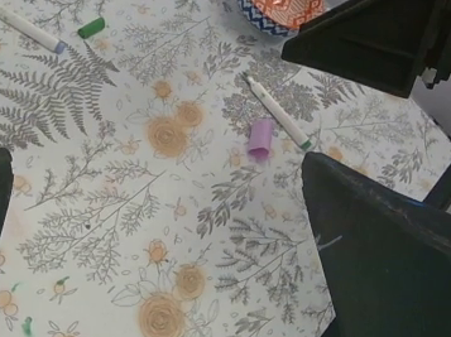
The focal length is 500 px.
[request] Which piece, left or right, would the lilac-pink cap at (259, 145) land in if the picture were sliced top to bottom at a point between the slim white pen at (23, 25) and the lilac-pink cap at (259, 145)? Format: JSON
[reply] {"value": "right"}
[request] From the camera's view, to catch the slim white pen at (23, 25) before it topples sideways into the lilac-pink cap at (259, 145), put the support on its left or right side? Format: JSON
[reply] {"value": "right"}
